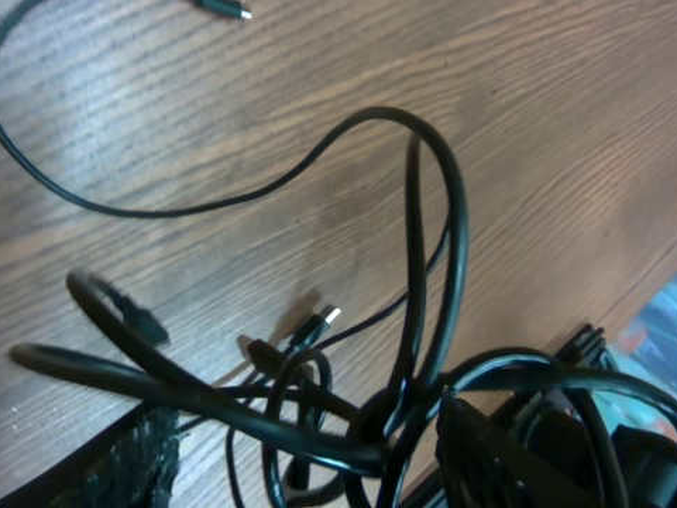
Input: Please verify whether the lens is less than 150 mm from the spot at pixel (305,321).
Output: Nope
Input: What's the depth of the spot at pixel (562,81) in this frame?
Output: Roughly 439 mm from the viewpoint.
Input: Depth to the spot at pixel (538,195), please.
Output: About 454 mm from the camera.
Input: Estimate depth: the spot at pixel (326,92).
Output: Approximately 302 mm.
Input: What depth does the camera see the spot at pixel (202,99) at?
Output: The depth is 258 mm.
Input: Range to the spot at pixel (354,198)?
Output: 332 mm from the camera.
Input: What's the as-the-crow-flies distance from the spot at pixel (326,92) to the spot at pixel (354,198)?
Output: Approximately 75 mm.
